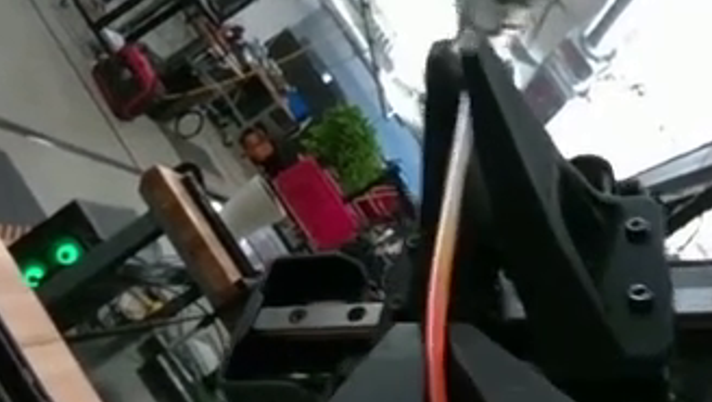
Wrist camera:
Comparing point 48,114 and point 196,137, the more distant object is point 196,137.
Point 137,377 and point 229,144 differ in depth, and the closer of them is point 137,377.
From the viewpoint of this photo, point 170,392 is 9 feet away.
When point 272,331 and point 261,101 are compared by distance to the camera, the closer is point 272,331.
